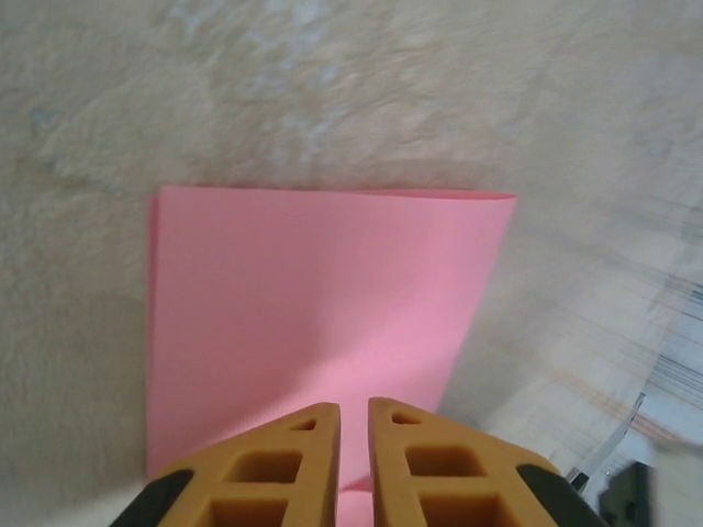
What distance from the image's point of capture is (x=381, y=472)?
0.208 feet

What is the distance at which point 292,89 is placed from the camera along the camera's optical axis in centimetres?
7.0

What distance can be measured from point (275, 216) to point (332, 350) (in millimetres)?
40

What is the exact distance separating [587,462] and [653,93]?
0.487 m

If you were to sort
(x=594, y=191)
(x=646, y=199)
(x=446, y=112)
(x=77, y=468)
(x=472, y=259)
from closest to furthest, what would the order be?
(x=77, y=468), (x=446, y=112), (x=472, y=259), (x=594, y=191), (x=646, y=199)

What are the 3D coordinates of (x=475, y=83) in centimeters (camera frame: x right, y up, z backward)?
(3.0, 4.2, -10.0)

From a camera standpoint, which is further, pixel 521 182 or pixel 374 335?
pixel 521 182

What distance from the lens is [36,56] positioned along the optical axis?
0.048 meters

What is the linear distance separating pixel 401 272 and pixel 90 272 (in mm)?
69

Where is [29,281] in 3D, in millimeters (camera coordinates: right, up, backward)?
(-42, -3, -57)

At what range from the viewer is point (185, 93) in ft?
0.197

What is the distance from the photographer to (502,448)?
68 mm

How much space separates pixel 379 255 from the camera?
3.91 inches

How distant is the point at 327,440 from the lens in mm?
72

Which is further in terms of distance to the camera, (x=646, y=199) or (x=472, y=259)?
(x=646, y=199)

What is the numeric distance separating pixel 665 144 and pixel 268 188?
22.8 centimetres

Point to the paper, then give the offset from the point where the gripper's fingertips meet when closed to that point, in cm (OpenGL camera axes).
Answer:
(320, 286), offset (-0.7, 2.9, 0.2)

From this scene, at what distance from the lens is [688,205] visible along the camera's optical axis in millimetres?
307
